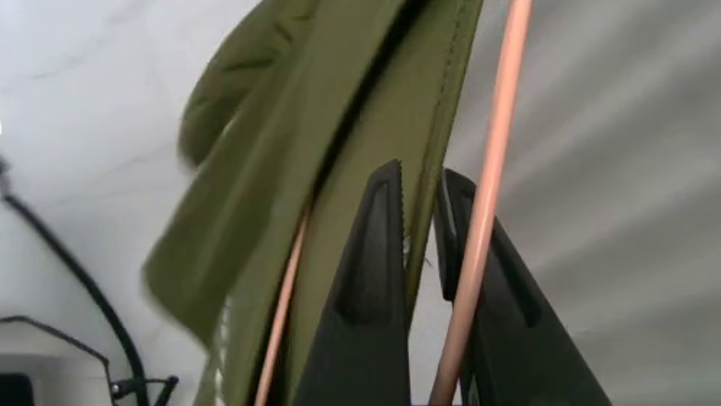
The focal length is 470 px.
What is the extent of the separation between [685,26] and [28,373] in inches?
51.59

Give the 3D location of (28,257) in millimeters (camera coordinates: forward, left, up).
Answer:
(1031, 716, -118)

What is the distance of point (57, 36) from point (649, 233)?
159.6 centimetres

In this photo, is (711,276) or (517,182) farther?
(517,182)

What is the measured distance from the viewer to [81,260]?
1073 mm

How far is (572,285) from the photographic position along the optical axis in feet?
3.962

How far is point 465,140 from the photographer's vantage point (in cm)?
144.3

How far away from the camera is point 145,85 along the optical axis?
1344mm

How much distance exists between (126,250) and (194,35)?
73.5 cm

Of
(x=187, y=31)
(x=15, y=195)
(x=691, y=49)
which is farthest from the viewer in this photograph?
(x=187, y=31)

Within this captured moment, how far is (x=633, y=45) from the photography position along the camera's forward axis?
0.970 meters

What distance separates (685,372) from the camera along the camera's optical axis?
985 millimetres

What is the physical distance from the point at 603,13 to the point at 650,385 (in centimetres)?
86.5

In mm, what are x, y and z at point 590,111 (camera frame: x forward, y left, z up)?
(1087, -552, 218)

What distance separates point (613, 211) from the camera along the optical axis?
1.073 m

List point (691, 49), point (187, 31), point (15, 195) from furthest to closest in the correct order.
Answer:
point (187, 31), point (15, 195), point (691, 49)

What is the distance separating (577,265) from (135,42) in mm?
1396

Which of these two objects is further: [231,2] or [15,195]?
[231,2]

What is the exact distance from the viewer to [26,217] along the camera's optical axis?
106.3cm

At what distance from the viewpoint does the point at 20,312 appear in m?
0.980

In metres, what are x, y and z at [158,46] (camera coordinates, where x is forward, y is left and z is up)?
(1.415, 0.606, 0.470)

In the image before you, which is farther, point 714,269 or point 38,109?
point 38,109

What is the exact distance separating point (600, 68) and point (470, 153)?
457 millimetres
